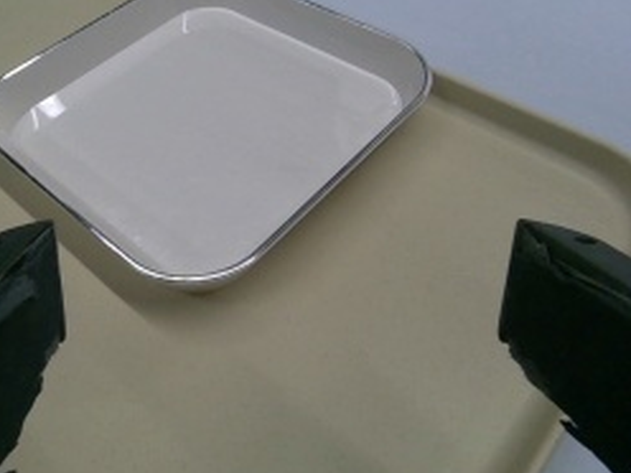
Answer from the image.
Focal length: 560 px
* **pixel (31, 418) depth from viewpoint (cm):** 15.9
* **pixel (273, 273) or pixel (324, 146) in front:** pixel (273, 273)
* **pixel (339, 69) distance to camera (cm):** 25.4
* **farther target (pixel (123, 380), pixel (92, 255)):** pixel (92, 255)
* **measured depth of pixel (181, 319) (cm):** 18.0
